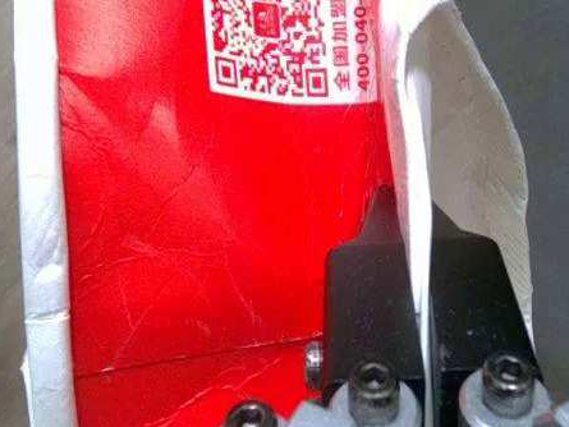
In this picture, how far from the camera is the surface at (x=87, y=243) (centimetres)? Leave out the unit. 15.0
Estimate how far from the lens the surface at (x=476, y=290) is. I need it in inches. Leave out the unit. 4.3
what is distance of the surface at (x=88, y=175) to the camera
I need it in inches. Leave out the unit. 5.9
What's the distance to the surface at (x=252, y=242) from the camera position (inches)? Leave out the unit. 6.3
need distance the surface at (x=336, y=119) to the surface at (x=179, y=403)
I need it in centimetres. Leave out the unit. 6.6
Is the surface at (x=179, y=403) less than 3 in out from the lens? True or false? false
